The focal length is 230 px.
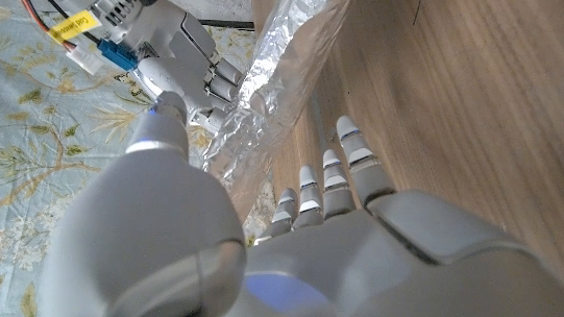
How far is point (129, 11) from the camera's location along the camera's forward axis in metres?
0.20

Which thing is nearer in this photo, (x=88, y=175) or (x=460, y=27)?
(x=460, y=27)

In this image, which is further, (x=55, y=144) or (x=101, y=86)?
(x=101, y=86)

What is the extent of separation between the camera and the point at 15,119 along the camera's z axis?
46.5cm

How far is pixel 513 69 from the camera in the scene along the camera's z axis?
0.18 meters

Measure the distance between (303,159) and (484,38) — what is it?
30.3 centimetres

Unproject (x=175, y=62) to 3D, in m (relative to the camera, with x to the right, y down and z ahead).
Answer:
(-0.105, -0.086, 0.226)

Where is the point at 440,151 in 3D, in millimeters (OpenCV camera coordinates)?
(142, -5, 221)

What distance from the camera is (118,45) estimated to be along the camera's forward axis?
0.20 m

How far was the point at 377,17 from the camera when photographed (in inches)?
11.46

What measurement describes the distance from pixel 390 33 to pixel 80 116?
0.64 meters

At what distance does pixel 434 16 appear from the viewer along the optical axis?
0.23 meters

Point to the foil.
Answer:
[288, 72]

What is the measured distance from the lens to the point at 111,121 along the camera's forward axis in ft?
1.75

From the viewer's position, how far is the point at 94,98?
550 millimetres

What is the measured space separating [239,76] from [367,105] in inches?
6.48

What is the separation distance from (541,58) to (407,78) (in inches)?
3.89
